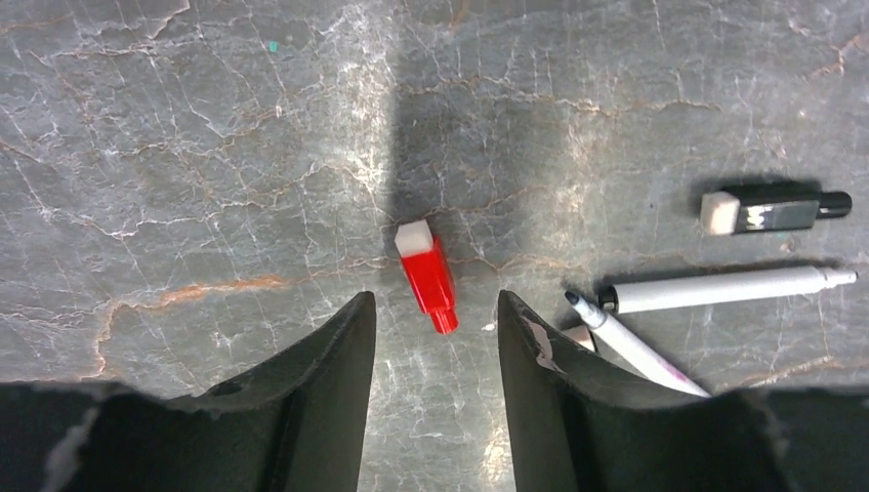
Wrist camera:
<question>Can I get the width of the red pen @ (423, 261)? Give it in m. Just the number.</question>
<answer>0.014</answer>
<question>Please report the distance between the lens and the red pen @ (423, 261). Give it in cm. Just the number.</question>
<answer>14.6</answer>
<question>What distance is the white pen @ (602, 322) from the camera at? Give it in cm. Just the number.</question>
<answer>15.8</answer>
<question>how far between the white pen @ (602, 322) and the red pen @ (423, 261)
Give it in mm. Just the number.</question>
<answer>68</answer>
